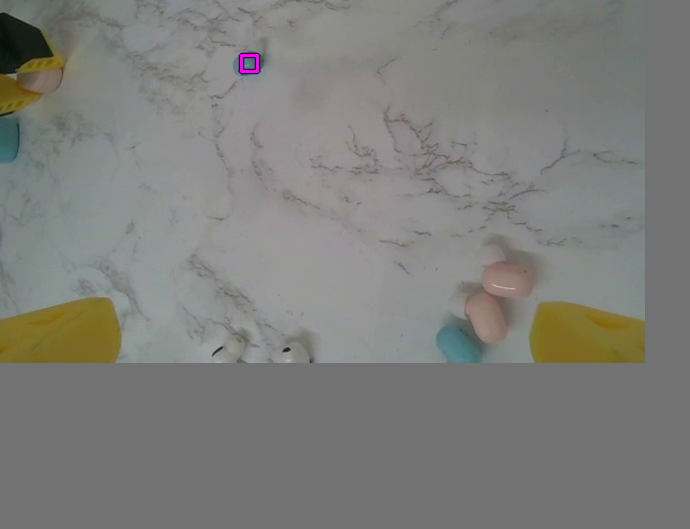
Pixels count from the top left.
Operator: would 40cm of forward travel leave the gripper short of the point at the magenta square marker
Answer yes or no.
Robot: no
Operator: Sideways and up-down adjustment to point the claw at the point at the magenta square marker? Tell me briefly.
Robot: Adjust 5.4cm left and 0.2cm up.
